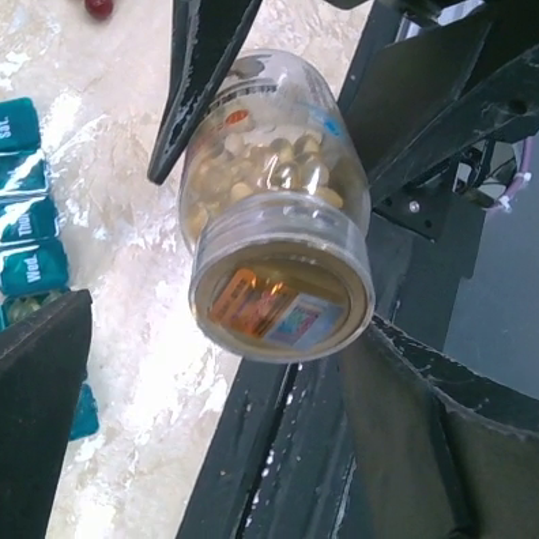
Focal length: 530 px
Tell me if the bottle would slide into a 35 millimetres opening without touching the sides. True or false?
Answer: False.
